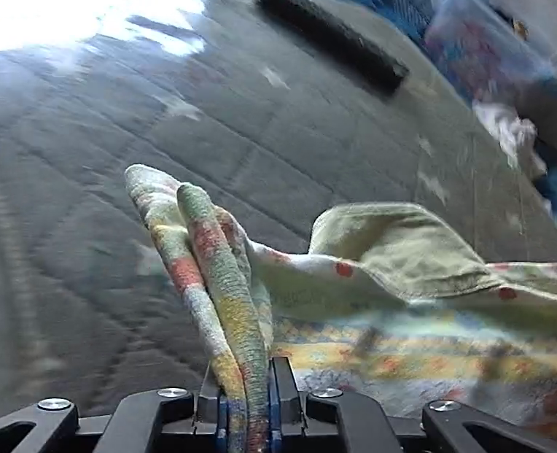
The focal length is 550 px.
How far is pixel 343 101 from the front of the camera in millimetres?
425

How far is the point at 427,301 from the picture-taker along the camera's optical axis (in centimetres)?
25.2

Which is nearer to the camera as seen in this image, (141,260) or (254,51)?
(141,260)

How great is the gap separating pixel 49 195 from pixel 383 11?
1637 mm

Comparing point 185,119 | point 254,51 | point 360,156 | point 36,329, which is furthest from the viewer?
point 254,51

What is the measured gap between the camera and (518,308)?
258 millimetres

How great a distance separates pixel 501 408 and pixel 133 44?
1.049ft

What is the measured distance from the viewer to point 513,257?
39.2 centimetres

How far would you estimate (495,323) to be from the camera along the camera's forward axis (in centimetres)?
25.8

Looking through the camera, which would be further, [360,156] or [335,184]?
[360,156]

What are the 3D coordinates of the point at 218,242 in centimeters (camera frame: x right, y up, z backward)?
(-1.8, -0.5, -16.5)

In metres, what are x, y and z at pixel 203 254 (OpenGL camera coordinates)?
(-0.023, -0.008, -0.162)

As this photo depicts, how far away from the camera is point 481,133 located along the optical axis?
0.522 metres

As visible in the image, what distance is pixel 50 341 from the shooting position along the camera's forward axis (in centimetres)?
19.1

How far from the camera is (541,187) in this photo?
1259 mm

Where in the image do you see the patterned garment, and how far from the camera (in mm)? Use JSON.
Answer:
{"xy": [427, 324], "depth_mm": 241}

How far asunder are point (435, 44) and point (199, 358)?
1548 millimetres

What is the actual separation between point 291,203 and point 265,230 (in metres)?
0.033
